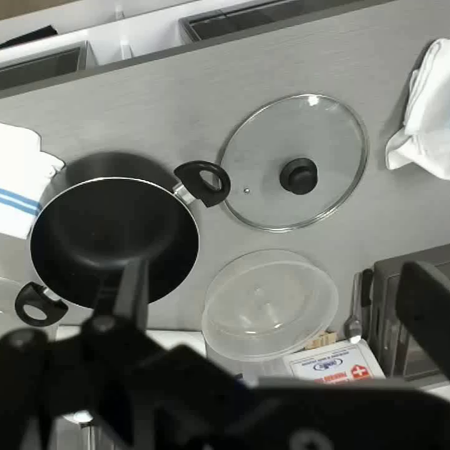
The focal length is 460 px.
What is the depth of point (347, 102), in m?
0.693
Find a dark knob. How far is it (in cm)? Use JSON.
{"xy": [299, 170], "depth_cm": 72.0}
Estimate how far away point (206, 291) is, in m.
0.874
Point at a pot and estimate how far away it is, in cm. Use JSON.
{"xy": [116, 219], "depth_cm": 75.8}
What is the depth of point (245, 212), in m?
0.785
